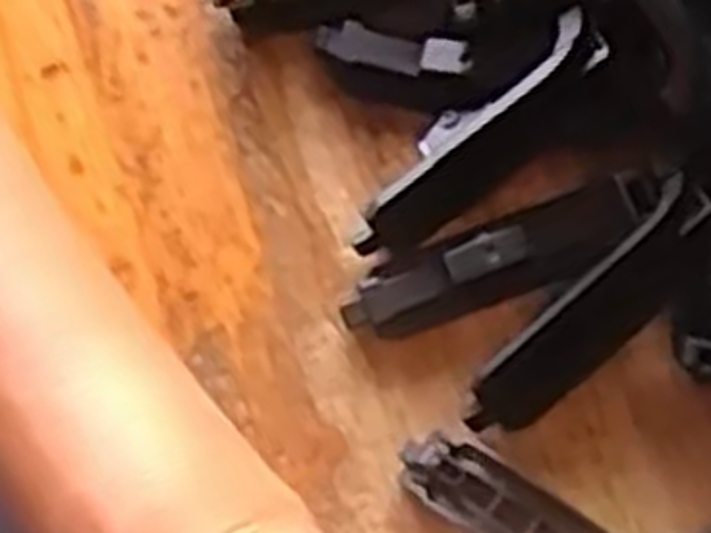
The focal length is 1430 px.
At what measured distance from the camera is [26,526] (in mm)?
266

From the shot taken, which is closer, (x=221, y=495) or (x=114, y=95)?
(x=221, y=495)

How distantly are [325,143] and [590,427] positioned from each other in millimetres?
93

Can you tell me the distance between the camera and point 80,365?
274mm

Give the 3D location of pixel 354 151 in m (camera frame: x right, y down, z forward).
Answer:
(0.000, -0.028, 0.349)

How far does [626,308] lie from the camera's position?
32.3 centimetres

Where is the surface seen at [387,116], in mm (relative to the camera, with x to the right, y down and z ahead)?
(8, -36, 348)

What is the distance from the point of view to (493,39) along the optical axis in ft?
1.103

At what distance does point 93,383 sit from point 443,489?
0.087m

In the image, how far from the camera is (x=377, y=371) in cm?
33.6

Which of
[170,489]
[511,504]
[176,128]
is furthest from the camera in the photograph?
[176,128]

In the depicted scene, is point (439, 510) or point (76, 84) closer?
point (439, 510)

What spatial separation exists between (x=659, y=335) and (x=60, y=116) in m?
0.153

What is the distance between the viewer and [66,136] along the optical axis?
13.78 inches

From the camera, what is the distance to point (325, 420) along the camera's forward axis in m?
0.332

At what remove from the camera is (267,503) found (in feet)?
0.872

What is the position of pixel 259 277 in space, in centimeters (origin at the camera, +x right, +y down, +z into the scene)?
(-2.3, 0.3, 33.9)

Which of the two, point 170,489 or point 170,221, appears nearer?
point 170,489

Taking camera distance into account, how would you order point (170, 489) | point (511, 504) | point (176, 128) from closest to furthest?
point (170, 489)
point (511, 504)
point (176, 128)

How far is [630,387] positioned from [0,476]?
0.148 m

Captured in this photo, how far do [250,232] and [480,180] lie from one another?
0.183 feet

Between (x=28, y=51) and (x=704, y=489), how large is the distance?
19.4 centimetres

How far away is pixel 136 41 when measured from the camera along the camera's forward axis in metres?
0.353
